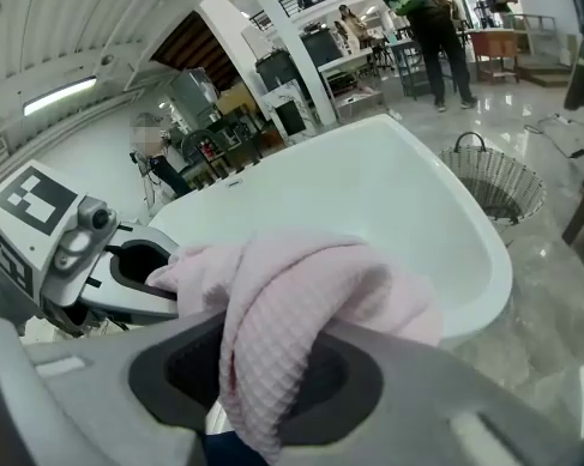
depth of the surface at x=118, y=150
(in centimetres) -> Somewhere near 240.3 centimetres.
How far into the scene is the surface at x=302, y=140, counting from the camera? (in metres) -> Close to 2.293 metres.
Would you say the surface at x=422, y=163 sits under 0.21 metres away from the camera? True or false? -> false
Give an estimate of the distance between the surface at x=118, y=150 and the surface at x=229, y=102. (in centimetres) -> Just about 254.3 centimetres.
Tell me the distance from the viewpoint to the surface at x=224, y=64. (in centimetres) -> The camera is 290.7 centimetres from the surface at x=224, y=64.
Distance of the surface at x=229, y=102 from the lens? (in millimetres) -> Looks like 2355 millimetres.
